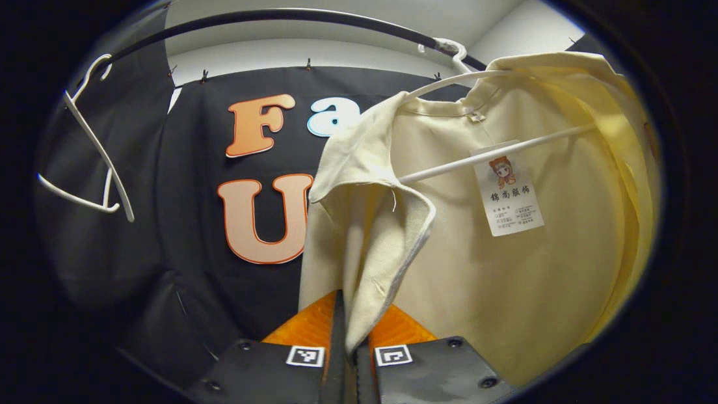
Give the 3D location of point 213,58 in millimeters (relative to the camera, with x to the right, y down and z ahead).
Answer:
(-1054, -1190, 871)

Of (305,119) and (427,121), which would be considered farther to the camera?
(305,119)

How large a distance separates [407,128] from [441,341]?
195 mm

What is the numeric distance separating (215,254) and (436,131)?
0.714 meters

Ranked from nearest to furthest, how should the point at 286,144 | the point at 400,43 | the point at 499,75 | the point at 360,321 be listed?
the point at 360,321 → the point at 499,75 → the point at 286,144 → the point at 400,43

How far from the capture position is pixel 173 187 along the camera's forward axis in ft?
1.832

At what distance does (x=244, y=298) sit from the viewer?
0.526 m

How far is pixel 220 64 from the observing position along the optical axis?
0.889 meters

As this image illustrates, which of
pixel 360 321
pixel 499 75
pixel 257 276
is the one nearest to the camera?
pixel 360 321

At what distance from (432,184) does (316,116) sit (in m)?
0.721

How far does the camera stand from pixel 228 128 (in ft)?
2.187

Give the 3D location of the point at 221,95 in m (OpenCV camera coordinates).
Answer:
(-0.641, -0.564, 0.695)

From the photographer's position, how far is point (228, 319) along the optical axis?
50.9 cm

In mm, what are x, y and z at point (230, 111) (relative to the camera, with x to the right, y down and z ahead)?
(-546, -435, 686)

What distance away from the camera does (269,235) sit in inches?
23.32

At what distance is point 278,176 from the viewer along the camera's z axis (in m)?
0.651

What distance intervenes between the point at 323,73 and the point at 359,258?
1.068 m

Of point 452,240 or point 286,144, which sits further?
point 286,144

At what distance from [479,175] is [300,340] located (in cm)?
20.2

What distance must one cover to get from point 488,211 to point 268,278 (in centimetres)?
60.8

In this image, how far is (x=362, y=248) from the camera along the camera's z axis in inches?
5.41

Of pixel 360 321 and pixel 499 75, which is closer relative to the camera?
pixel 360 321

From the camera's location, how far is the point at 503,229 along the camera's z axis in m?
0.156
